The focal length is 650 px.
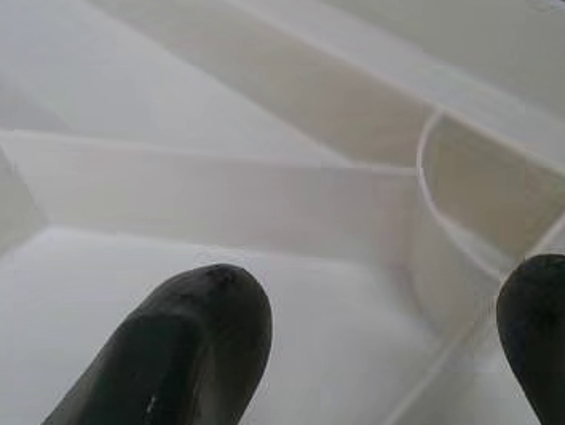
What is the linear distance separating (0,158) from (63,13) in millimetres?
92

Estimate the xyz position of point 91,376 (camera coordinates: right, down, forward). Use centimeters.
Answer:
(-2.0, 1.7, 6.8)

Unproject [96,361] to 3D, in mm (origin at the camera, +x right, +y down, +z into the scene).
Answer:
(-20, 16, 71)

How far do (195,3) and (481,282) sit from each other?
146 mm

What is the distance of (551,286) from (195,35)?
0.17m

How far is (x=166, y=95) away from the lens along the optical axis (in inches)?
8.21

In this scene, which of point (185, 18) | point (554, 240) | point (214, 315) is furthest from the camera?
point (185, 18)

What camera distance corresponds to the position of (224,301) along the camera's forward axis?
3.42 inches

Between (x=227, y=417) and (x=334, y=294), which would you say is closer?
(x=227, y=417)

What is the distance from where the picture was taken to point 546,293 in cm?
8.6

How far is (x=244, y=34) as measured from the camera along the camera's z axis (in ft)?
0.69

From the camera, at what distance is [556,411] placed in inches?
3.15

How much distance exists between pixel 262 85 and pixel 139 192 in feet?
0.21

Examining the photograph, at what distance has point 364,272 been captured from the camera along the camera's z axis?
15.5 centimetres

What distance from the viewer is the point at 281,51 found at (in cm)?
20.3

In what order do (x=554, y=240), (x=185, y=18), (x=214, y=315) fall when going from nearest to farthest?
(x=214, y=315), (x=554, y=240), (x=185, y=18)

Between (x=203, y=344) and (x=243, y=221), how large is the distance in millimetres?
88

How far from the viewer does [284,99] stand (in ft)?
0.68

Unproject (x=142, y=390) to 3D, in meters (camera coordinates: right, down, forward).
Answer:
(-0.014, 0.017, 0.064)

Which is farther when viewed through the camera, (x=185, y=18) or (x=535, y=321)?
(x=185, y=18)

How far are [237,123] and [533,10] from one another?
3.94 inches

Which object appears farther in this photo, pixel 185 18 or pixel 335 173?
pixel 185 18

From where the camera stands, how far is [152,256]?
6.39 inches
